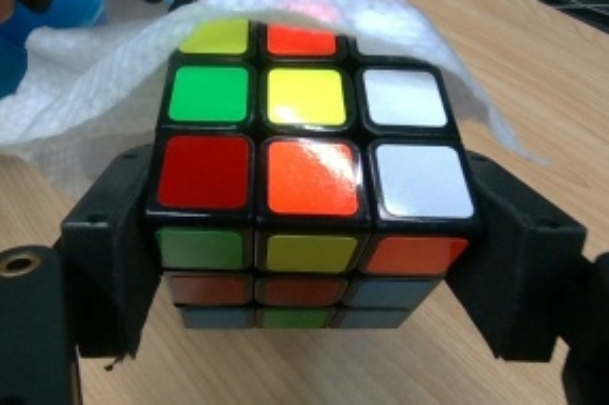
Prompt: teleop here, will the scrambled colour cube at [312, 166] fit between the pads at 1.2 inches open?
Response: No

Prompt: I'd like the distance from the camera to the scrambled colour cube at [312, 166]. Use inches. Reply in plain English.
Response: I'd say 2.7 inches.

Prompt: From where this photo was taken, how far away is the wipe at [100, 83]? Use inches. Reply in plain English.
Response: About 4.0 inches from the camera.

